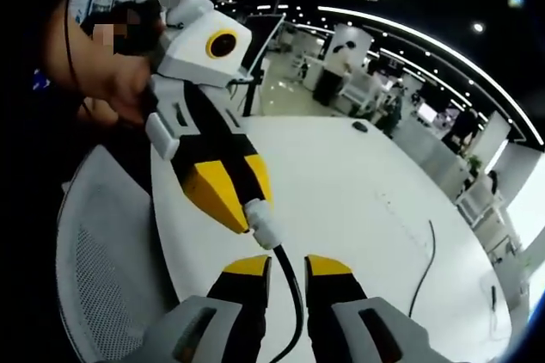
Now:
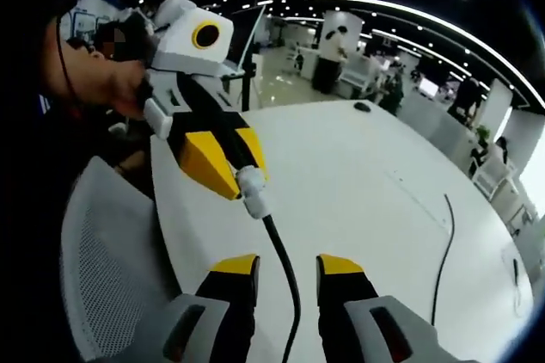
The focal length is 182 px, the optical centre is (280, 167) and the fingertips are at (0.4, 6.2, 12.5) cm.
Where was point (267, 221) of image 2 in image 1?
[277, 249]
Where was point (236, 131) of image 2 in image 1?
[245, 159]
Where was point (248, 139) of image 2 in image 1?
[256, 169]
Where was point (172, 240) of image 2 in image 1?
[168, 241]
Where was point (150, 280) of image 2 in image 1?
[144, 280]
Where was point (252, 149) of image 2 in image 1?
[260, 180]
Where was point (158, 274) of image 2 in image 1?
[152, 274]
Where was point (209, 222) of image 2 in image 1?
[205, 227]
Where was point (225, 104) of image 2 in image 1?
[234, 124]
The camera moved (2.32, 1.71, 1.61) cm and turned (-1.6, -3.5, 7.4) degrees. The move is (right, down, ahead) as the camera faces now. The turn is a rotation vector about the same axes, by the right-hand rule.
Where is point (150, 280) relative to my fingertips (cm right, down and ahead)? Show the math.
Match in image 1: (144, 280)
Lens distortion: too large to triangulate
Depth by eye ≈ 18.1 cm
Right of the camera ≈ -19.8 cm
Down from the camera ≈ 17.1 cm
From the fingertips = (right, down, depth) − fingertips = (-19.8, 17.1, 18.1) − (0.4, 6.2, 12.5) = (-20.2, 10.9, 5.6) cm
Is that point where the fingertips would close? no
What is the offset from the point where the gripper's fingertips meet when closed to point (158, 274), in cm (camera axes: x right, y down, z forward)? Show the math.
Match in image 1: (152, 274)
Lens distortion: too large to triangulate
Depth by eye ≈ 20.2 cm
Right of the camera ≈ -19.3 cm
Down from the camera ≈ 16.9 cm
From the fingertips = (right, down, depth) − fingertips = (-19.3, 16.9, 20.2) − (0.4, 6.2, 12.5) = (-19.7, 10.7, 7.7) cm
Is that point where the fingertips would close? no
